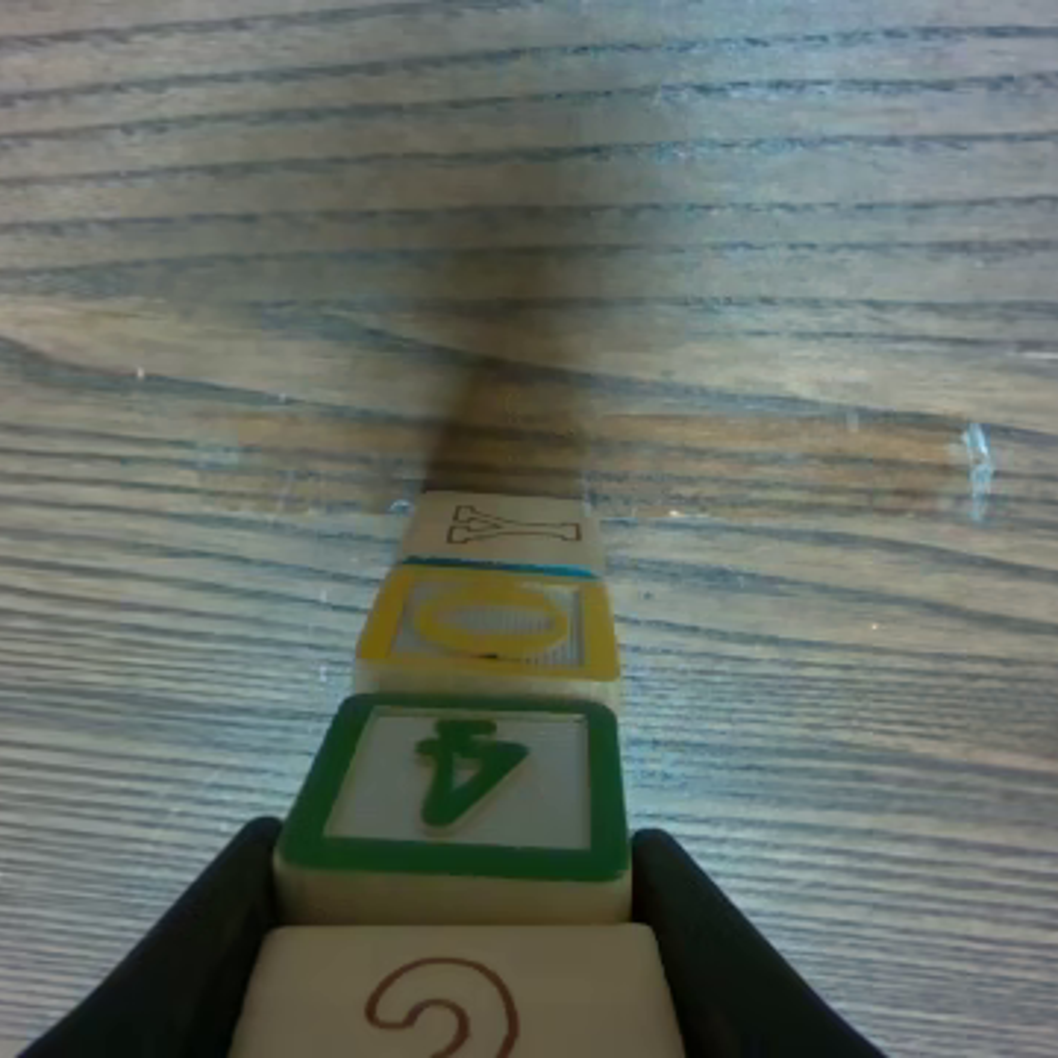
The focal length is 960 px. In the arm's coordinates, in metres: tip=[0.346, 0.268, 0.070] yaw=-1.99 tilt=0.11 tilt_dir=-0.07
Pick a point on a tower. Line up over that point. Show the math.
Tower: pixel (489, 627)
Where the gripper would land: (506, 587)
Offset right in the image ≈ -0.001 m
Offset up in the image ≈ 0.015 m (measured in the arm's xy plane; from this camera angle, the point appears below the landing spot)
Image right, in the arm's axes = (cos(yaw), sin(yaw)) = (cos(-1.99), sin(-1.99)) = (-0.407, -0.913)
Image up, in the arm's axes = (-sin(yaw), cos(yaw)) = (0.913, -0.407)
Move = offset right × image right + offset up × image up = -0.001 × (-0.407, -0.913) + 0.015 × (0.913, -0.407) = (0.014, -0.005) m
New position = tip + move = (0.346, 0.268) + (0.014, -0.005) = (0.360, 0.263) m
Length of the move = √(0.014² + (-0.005)²) = 0.015 m
Lined up before moving (within 0.02 m)? 0.015 < 0.02, so yes
